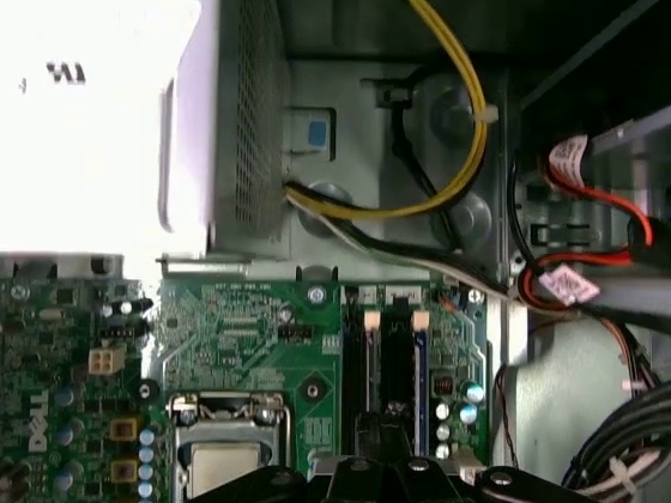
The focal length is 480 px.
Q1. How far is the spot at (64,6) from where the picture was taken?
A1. 0.078 m

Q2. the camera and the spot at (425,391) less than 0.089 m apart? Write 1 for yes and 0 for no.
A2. 0

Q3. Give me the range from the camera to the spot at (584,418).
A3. 0.237 m

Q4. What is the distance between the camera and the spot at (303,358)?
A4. 0.219 m

